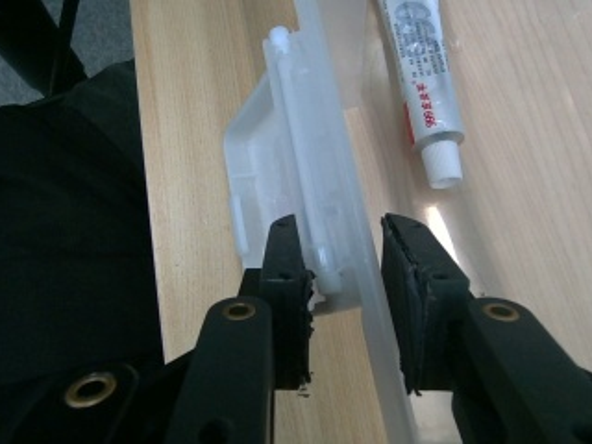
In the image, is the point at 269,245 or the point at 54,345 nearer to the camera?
the point at 269,245

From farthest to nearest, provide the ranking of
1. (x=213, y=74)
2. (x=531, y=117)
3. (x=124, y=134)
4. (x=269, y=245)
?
(x=124, y=134) → (x=213, y=74) → (x=531, y=117) → (x=269, y=245)

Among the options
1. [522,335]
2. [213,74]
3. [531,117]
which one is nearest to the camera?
[522,335]

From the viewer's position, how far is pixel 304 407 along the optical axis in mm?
166

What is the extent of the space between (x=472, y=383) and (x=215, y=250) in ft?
0.455

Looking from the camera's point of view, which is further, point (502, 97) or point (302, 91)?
point (502, 97)

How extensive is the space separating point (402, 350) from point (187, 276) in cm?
12.4

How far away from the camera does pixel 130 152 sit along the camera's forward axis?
0.977 ft

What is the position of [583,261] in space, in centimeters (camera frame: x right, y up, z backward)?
(12.1, -1.7, -16.4)

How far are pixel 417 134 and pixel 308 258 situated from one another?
10.9cm

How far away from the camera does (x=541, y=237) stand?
0.168 m

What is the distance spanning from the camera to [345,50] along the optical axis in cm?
20.1

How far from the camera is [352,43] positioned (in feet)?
0.661

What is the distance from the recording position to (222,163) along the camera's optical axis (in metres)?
0.196

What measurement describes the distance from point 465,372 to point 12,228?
0.216 meters

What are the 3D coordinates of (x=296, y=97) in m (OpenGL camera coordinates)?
(0.000, 0.024, -0.077)

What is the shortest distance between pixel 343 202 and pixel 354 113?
0.128 meters

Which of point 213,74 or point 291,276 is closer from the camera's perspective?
point 291,276

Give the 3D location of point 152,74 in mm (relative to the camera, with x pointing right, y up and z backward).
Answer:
(-75, 77, -212)

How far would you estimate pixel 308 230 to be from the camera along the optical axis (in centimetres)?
7.6

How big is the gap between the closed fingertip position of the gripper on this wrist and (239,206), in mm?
35

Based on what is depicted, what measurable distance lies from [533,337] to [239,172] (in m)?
0.094

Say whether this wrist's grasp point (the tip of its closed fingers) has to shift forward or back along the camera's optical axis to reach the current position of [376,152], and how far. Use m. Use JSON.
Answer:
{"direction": "forward", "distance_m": 0.075}

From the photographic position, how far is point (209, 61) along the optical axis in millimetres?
211

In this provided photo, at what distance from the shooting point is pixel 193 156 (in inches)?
7.85

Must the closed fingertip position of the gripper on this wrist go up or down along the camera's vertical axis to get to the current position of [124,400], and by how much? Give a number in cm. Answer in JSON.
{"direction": "down", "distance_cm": 1.8}

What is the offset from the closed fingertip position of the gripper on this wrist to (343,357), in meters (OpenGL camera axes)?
(0.007, -0.051, -0.056)
